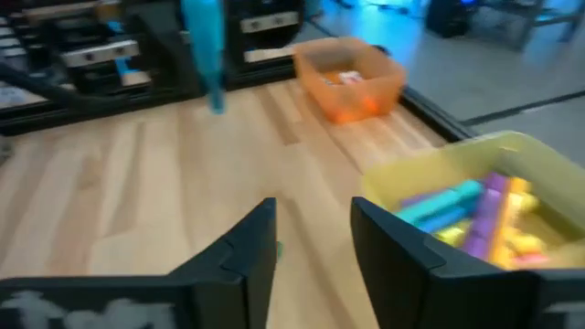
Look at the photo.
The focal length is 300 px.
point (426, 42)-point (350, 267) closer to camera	point (350, 267)
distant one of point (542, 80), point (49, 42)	point (542, 80)
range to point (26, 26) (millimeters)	1265
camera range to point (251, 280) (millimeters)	64
